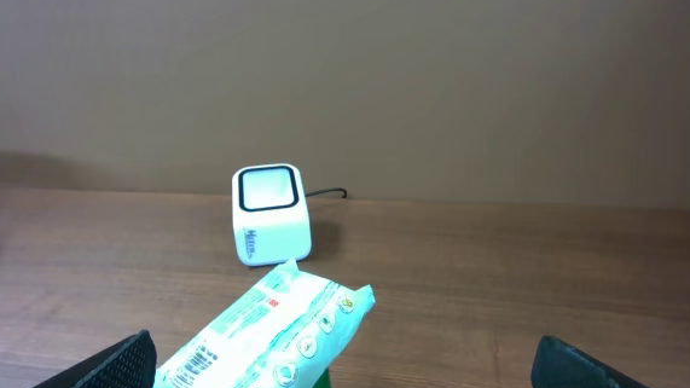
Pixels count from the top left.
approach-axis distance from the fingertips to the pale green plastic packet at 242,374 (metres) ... 0.064
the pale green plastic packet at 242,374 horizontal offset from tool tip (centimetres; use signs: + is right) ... -4.9
